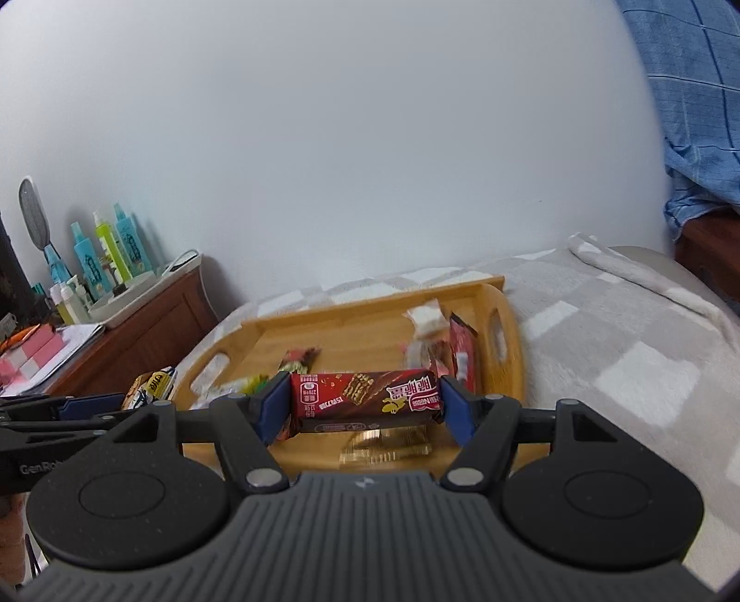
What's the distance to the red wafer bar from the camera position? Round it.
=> 13 centimeters.
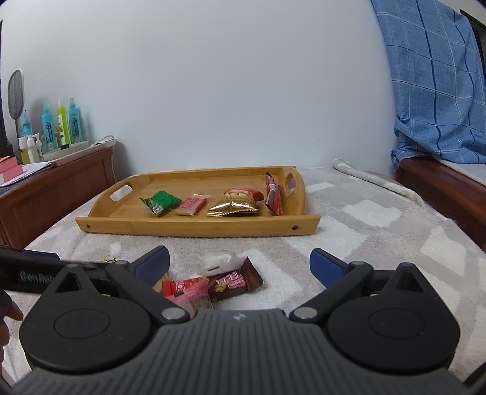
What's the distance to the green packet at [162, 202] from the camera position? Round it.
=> 35 centimeters.
